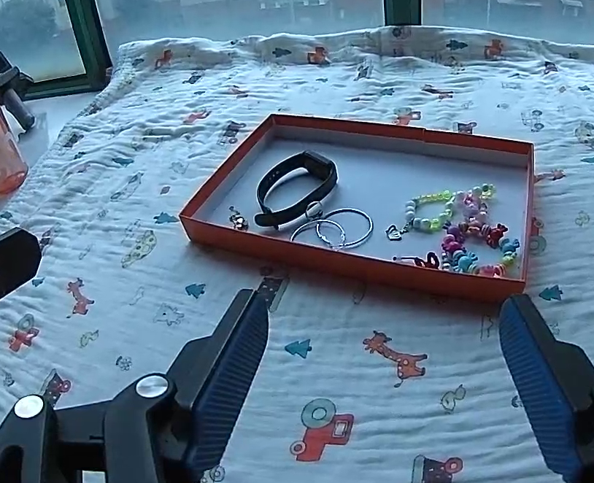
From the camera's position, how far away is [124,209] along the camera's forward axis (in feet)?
1.58

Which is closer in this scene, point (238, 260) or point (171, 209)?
point (238, 260)

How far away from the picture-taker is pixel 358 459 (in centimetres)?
25.2

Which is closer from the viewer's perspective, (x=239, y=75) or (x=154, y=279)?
(x=154, y=279)

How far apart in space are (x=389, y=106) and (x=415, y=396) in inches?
15.25

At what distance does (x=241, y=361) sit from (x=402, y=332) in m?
0.23

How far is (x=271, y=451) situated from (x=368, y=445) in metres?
0.06

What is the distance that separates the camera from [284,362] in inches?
12.38

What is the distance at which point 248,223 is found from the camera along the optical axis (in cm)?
42.8

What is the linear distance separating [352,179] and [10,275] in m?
0.36

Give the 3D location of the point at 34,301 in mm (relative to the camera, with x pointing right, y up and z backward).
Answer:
(-267, -68, -396)

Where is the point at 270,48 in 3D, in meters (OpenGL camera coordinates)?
(-0.052, 0.311, -0.686)

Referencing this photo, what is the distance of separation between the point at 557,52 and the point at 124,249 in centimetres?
66.6

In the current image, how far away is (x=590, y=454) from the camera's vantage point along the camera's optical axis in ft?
0.20

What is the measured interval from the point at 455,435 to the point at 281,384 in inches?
4.76

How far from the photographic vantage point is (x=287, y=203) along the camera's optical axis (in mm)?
442

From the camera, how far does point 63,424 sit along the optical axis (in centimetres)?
7.8

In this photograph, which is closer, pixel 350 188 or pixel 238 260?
pixel 238 260

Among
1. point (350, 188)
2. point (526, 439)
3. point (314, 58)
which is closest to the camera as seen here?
point (526, 439)

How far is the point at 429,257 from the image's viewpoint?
13.71 inches

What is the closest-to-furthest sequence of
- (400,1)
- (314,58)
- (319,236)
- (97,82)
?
(319,236)
(400,1)
(314,58)
(97,82)

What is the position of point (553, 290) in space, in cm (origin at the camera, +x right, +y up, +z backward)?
(19.6, -4.3, -30.7)

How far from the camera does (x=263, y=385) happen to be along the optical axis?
303 millimetres
